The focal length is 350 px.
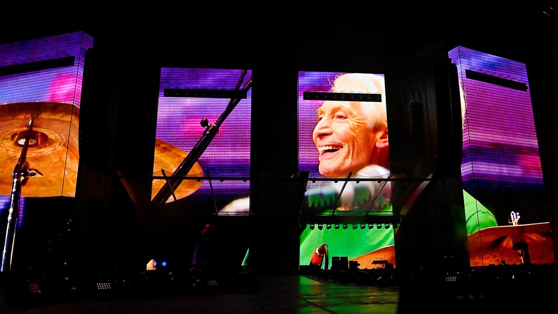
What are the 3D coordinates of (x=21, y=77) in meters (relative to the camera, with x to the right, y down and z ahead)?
(-14.00, -4.32, 19.11)

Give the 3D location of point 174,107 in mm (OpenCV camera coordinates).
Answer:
(-5422, -2552, 18297)

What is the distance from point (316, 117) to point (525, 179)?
1349 centimetres

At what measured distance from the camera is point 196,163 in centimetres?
1780

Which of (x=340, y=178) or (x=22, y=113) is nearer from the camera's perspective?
(x=340, y=178)

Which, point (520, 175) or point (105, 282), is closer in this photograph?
point (105, 282)

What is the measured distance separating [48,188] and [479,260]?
75.6ft

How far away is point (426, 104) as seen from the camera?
15508 millimetres

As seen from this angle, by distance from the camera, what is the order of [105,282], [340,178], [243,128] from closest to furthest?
[105,282], [340,178], [243,128]

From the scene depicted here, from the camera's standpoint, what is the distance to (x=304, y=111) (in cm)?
1884

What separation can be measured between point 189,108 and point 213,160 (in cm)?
302

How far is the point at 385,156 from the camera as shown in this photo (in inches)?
728

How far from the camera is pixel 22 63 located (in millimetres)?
19234

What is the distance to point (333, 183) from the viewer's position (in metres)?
16.7

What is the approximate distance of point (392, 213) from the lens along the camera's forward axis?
1794 centimetres

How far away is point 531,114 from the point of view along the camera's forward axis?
22.2 meters

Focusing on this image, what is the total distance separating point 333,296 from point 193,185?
39.2 ft

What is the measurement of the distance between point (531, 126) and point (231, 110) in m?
18.6

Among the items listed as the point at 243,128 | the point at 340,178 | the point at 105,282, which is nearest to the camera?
the point at 105,282

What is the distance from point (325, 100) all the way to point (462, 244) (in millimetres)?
10284

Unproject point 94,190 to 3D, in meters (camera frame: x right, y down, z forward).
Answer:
(-8.27, 1.52, 15.77)

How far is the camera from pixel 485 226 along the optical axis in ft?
64.6
